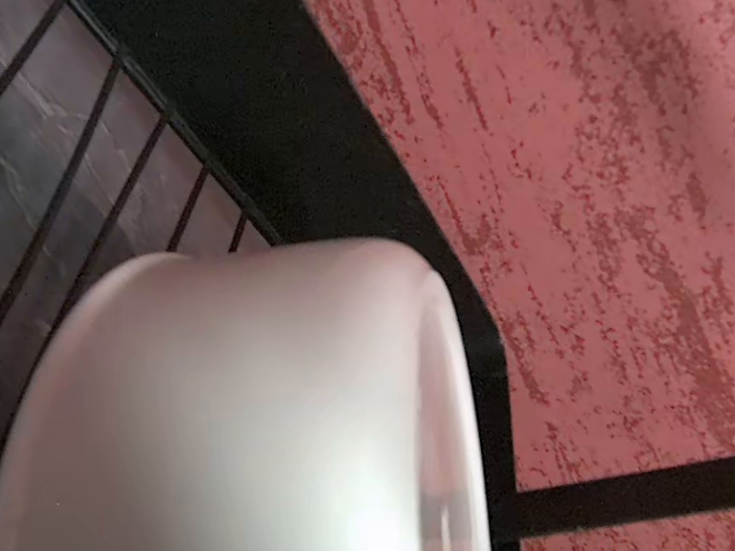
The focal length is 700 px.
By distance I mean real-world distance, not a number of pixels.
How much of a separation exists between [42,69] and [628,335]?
0.912 feet

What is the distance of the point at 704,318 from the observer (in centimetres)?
33.0

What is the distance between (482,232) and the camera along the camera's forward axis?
346 millimetres

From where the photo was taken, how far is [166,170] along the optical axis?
20.7 cm

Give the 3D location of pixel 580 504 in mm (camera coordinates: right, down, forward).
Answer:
(56, 56, 190)

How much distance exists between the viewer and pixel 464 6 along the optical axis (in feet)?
1.000

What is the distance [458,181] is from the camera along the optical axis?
1.111 feet

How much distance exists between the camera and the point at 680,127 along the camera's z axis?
0.979ft

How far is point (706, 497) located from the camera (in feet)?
0.580

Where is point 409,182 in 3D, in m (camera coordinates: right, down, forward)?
(0.011, -0.025, 0.194)

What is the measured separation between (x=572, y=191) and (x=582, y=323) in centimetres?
6.4

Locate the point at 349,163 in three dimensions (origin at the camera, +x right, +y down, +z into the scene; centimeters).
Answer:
(-0.5, -2.9, 19.2)

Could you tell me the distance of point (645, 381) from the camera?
35.1cm

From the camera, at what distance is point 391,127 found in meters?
0.339
